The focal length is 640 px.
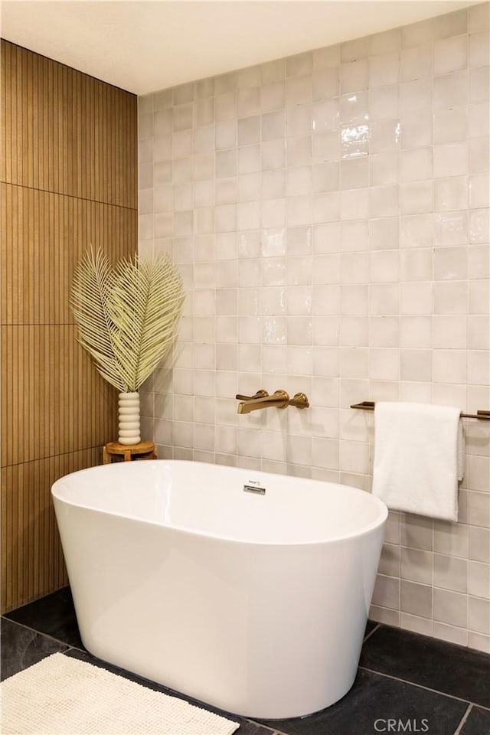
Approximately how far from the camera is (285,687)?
2.16m

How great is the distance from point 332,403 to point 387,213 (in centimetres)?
87

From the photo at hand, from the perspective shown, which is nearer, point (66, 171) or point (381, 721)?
point (381, 721)

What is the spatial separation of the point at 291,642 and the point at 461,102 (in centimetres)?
214

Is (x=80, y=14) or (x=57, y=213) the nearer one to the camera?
(x=80, y=14)

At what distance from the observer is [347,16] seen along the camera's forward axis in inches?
102

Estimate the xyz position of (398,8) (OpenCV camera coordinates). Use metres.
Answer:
(0.61, -1.42, 2.53)

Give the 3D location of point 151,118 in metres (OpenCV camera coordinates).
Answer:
(-0.51, -1.36, 3.47)

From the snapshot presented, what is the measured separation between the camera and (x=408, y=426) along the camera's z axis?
102 inches

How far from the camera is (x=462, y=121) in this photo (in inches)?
101

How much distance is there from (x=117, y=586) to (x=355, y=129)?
2.15 m

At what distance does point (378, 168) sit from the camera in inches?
109

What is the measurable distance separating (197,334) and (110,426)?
0.69 metres

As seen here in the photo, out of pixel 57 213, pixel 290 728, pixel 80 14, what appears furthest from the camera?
pixel 57 213

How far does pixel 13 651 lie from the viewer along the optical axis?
2576 mm

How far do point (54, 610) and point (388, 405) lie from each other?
5.89 feet

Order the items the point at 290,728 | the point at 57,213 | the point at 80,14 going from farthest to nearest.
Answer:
1. the point at 57,213
2. the point at 80,14
3. the point at 290,728

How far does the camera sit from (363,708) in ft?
7.25

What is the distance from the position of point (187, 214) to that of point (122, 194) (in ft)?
1.30

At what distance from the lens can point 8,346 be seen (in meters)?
2.89

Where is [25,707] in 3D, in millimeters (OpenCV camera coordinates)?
(-754, 1167, 2193)

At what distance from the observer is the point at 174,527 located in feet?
7.21
